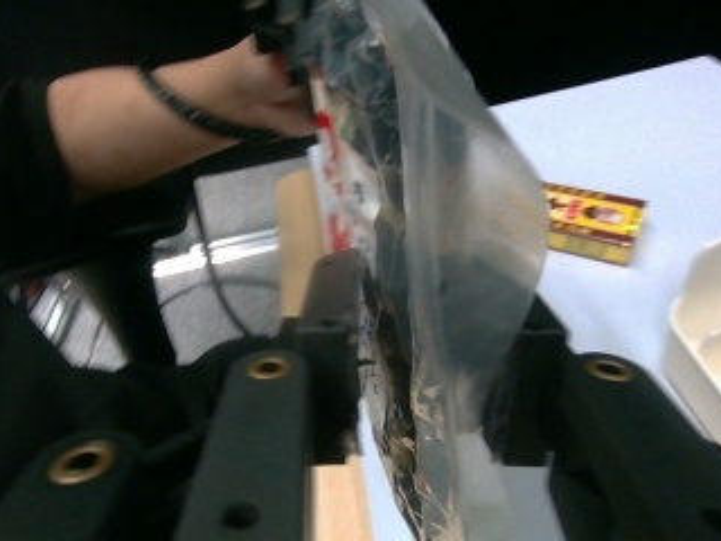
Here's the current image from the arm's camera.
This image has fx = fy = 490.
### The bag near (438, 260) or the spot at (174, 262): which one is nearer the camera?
the bag near (438, 260)

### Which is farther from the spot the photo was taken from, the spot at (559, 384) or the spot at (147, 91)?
the spot at (147, 91)

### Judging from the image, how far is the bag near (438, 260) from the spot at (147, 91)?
36.4 cm

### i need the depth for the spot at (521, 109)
57.7 cm

